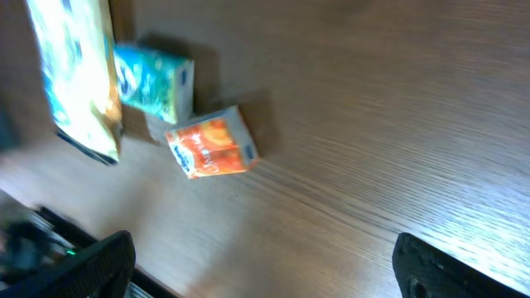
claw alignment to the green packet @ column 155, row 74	9 cm left, 4 cm up.
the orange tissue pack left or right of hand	Left.
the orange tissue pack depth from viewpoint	22 cm.
